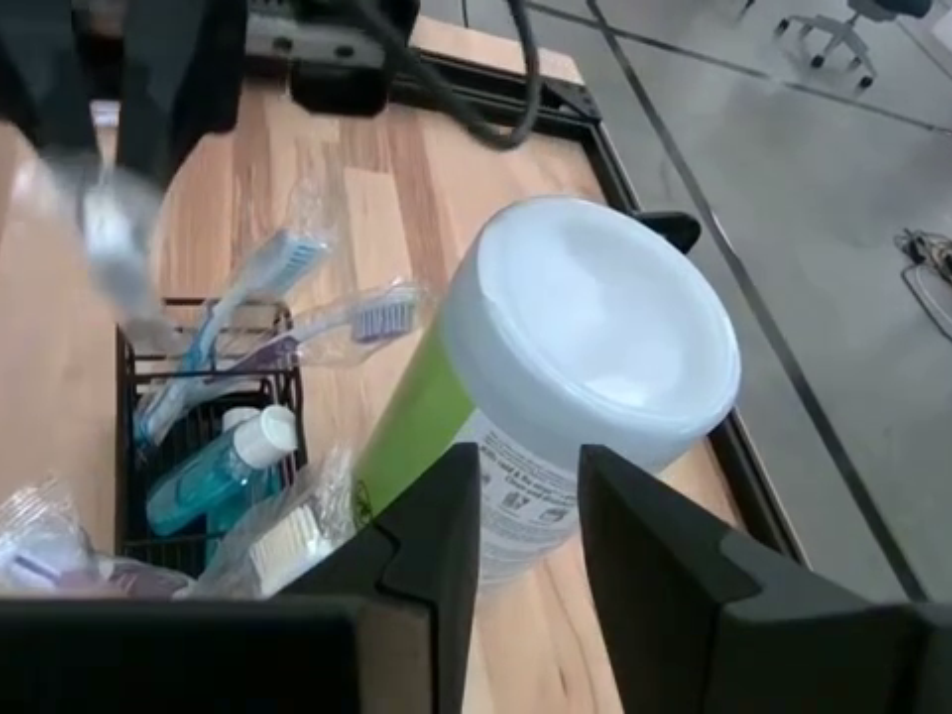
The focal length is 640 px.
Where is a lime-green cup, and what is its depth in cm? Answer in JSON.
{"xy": [578, 377], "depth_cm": 19.3}
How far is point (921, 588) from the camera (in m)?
1.804
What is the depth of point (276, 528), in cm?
17.4
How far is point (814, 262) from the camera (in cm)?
265.4
